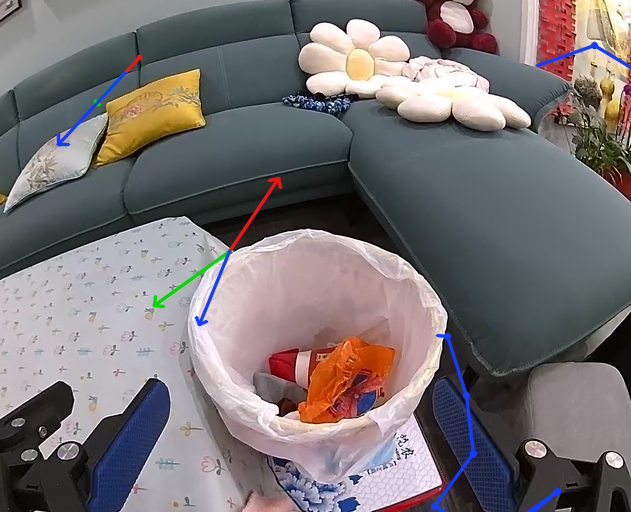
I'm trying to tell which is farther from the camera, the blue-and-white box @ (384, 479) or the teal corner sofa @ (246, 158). Farther: the teal corner sofa
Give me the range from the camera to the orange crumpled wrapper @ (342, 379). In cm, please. 38.7 centimetres, roughly.
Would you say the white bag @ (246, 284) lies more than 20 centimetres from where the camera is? Yes.
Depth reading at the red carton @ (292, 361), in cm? 45.4 centimetres.
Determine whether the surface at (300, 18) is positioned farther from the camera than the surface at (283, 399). Yes.
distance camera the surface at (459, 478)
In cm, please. I'd say 53.4 centimetres.
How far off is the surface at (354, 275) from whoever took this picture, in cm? Somewhere near 41.9 centimetres.
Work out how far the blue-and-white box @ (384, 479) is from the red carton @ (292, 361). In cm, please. About 23.2 centimetres, straight-line.
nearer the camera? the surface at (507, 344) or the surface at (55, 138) Should be the surface at (507, 344).
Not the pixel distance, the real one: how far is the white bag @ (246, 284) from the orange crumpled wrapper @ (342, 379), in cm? About 16.8 centimetres apart.
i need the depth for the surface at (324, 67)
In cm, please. Looks like 121.8 centimetres.
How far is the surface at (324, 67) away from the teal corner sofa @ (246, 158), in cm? ~66.3 centimetres
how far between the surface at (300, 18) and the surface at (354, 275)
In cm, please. roughly 139.0 centimetres
